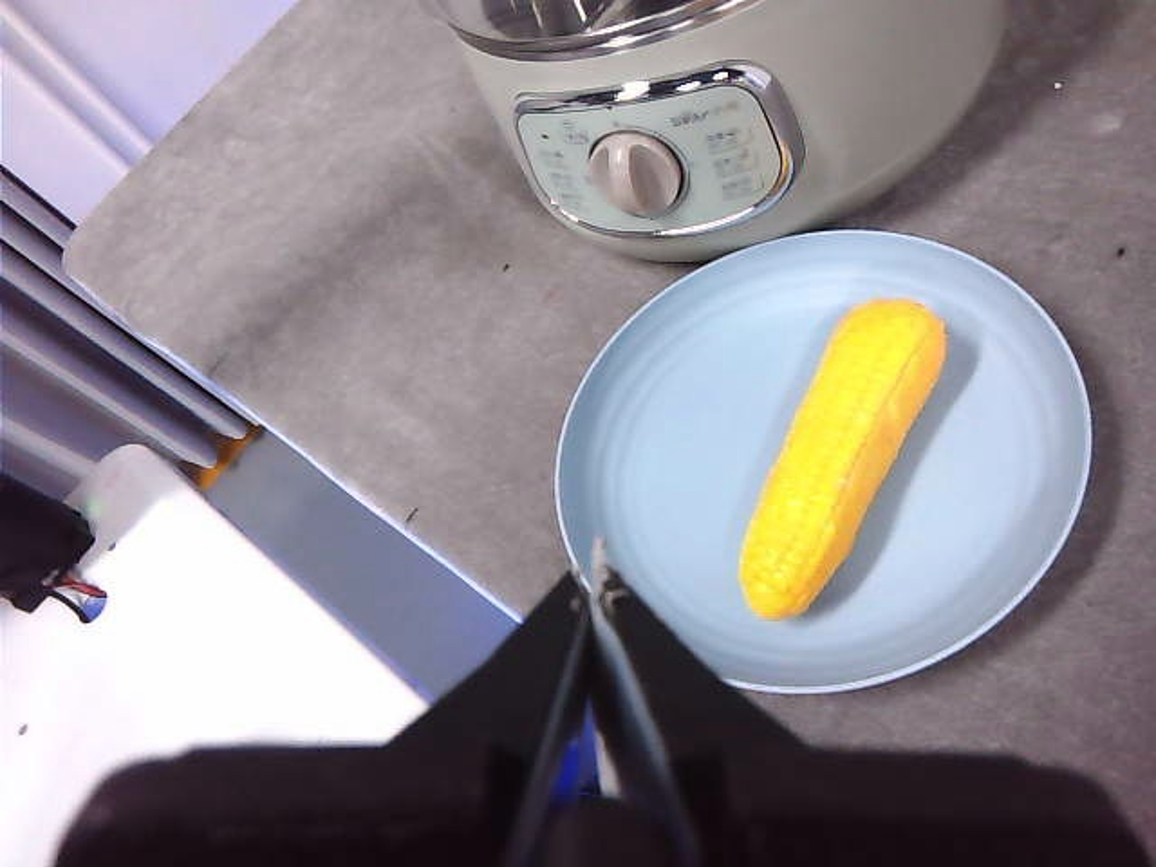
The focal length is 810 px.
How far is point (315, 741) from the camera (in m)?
0.36
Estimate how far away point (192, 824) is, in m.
0.05
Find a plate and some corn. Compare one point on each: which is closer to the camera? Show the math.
Plate: at (680, 414), depth ~ 36.2 cm
Corn: at (880, 365), depth ~ 29.5 cm
Depths: 29.5 < 36.2
Answer: corn
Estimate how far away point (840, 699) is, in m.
0.28
